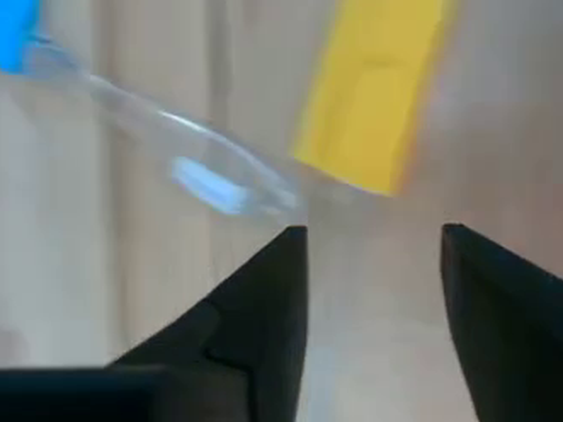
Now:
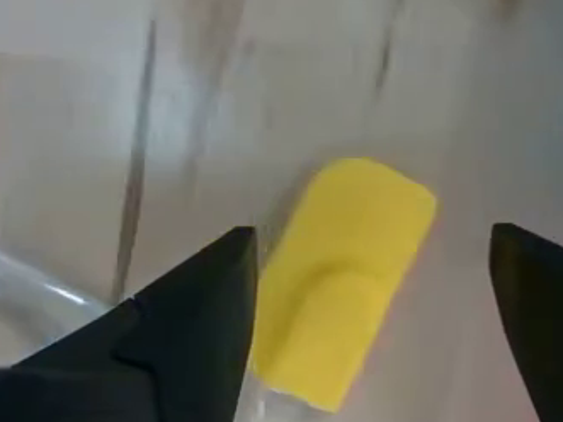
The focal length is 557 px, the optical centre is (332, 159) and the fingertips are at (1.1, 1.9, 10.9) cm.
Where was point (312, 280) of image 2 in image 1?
[354, 76]
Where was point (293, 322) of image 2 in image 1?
[343, 113]
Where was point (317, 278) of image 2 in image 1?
[358, 73]
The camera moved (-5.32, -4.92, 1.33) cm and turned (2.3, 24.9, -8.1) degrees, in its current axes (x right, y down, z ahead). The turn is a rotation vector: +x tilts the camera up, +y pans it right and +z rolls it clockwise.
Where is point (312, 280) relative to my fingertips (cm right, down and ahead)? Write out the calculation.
Match in image 1: (354, 76)
Lens distortion: small
With the camera's turn undone = (354, 76) rotated by (-2.3, -24.9, 8.1) degrees = (112, 80)
Parallax in x = 112 - 312 = -200 px
Pixels from centre = 112 - 332 = -220 px
Depth = (focal length * move right - pixels from centre * move ahead) / parallax = (557 * (-5.32) - (-220) * 1.33) / (-200) = (-2963.24 - (-292.6)) / (-200) = -2670.64 / (-200) = 13.4 cm
Right of the camera = (x - centre x) * depth / focal length = (312 - 332) * 13.4 / 557 = -0.5 cm
Down from the camera = (y - centre y) * depth / focal length = (280 - 159) * 13.4 / 557 = 2.9 cm
From the fingertips = (right, down, depth) - fingertips = (-0.5, 2.9, 13.4) - (1.1, 1.9, 10.9) = (-1.6, 1.0, 2.5) cm
Is that point where the fingertips would close? no
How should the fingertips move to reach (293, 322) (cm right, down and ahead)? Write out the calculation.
Match in image 1: (343, 113)
Lens distortion: small
With the camera's turn undone = (343, 113) rotated by (-2.3, -24.9, 8.1) degrees = (94, 116)
Parallax in y = 116 - 322 = -206 px
Pixels from centre = 116 - 159 = -43 px
Depth = (focal length * move down - pixels from centre * move ahead) / parallax = (557 * (-4.92) - (-43) * 1.33) / (-206) = (-2740.44 - (-57.19)) / (-206) = -2683.25 / (-206) = 13.0 cm
Right of the camera = (x - centre x) * depth / focal length = (293 - 332) * 13.0 / 557 = -0.9 cm
Down from the camera = (y - centre y) * depth / focal length = (322 - 159) * 13.0 / 557 = 3.8 cm
From the fingertips = (right, down, depth) - fingertips = (-0.9, 3.8, 13.0) - (1.1, 1.9, 10.9) = (-2.0, 1.9, 2.1) cm
Is that point where the fingertips would close? no
